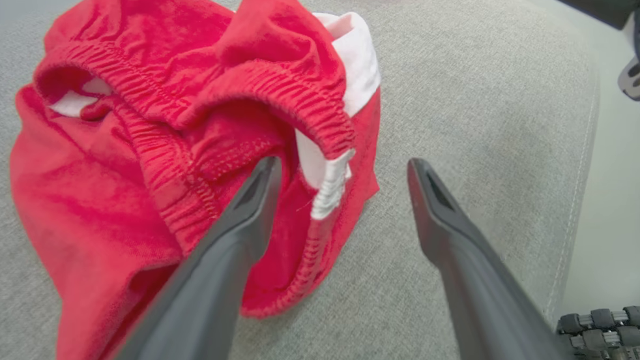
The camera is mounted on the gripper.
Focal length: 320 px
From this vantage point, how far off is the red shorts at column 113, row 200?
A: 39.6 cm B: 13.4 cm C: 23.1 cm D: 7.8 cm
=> B: 13.4 cm
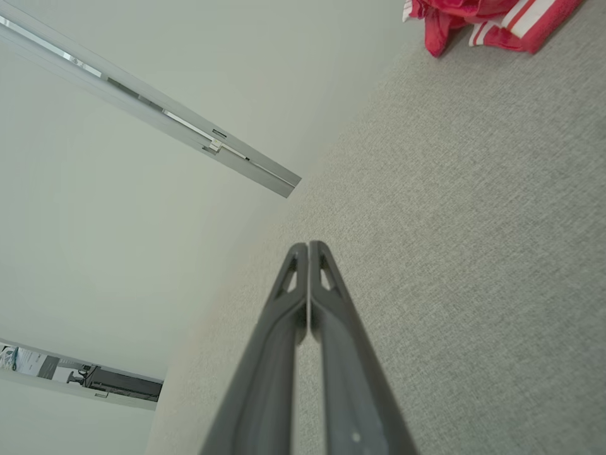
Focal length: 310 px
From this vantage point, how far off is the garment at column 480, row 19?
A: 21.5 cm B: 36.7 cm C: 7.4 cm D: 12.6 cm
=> A: 21.5 cm
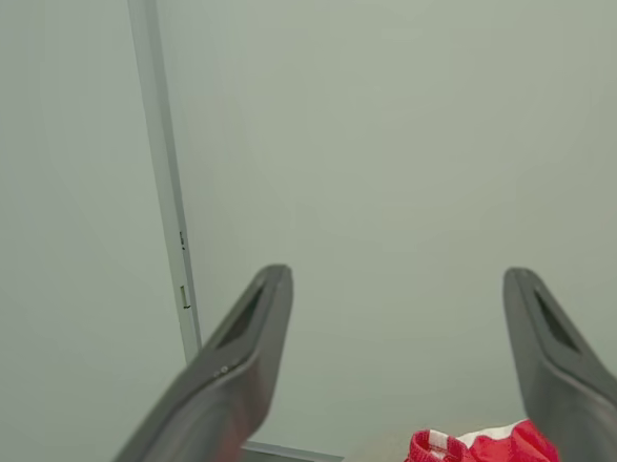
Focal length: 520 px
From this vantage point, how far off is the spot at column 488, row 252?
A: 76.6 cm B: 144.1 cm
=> A: 76.6 cm
